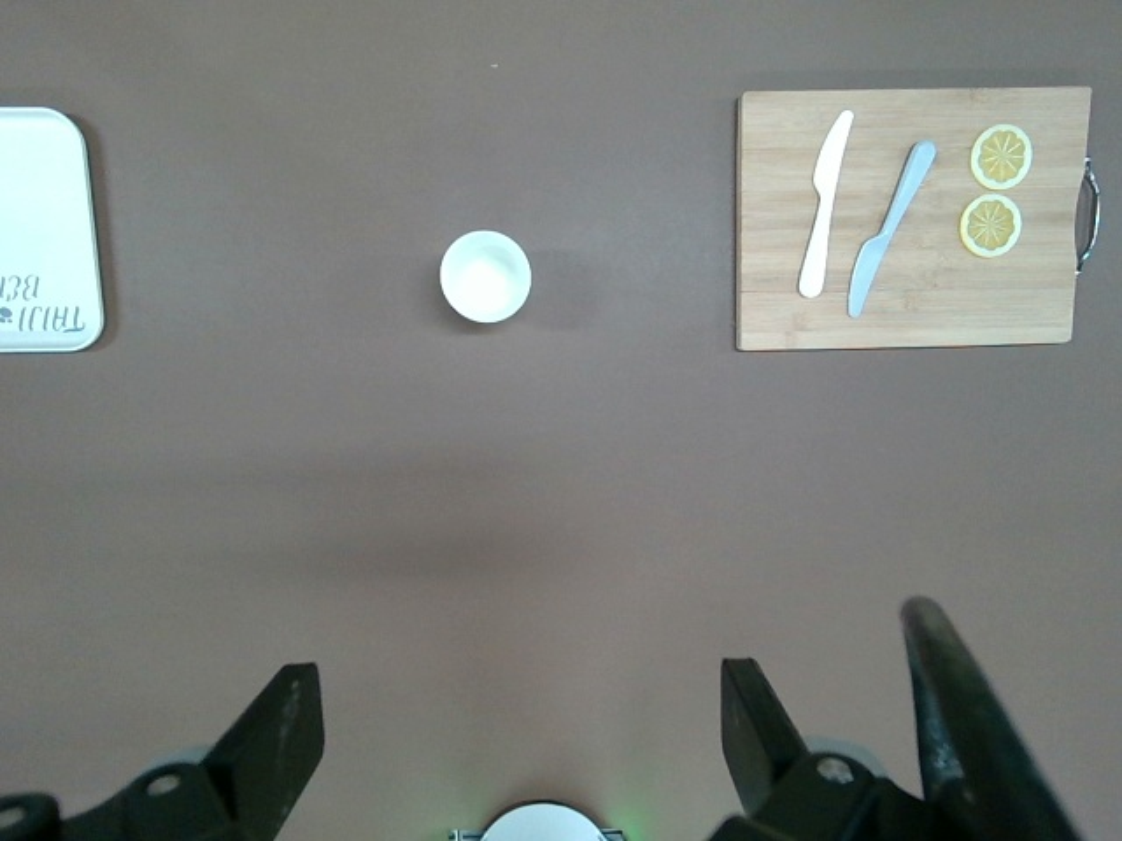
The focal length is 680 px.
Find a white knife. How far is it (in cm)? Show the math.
Location: (812, 279)
Endpoints: (806, 297), (838, 116)
Span in the image = sqrt((838 - 806)**2 + (297 - 116)**2) = 184 px
Actual span ~ 16.7 cm
Distance from the camera = focal length * actual span / span in the image = 680 * 16.7 / 184 = 61.7 cm
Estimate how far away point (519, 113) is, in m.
0.63
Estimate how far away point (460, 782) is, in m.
0.71
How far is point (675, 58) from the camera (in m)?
0.62
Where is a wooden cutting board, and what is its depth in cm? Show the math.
Location: (937, 293)
Endpoints: (739, 220), (1074, 216)
Span in the image = sqrt((1074 - 739)**2 + (220 - 216)**2) = 335 px
Actual span ~ 31.9 cm
Distance from the camera = focal length * actual span / span in the image = 680 * 31.9 / 335 = 64.8 cm
